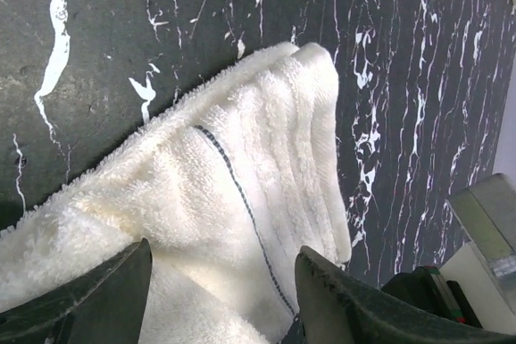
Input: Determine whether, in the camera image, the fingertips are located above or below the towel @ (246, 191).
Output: The fingertips appear below the towel @ (246, 191) in the camera image.
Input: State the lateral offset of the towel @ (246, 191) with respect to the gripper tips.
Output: Roughly 0.5 inches right for the towel.
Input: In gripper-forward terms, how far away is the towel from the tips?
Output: Around 1.7 inches to go.
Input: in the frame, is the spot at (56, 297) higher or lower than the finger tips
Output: In the frame, the spot at (56, 297) appears lower than the finger tips.
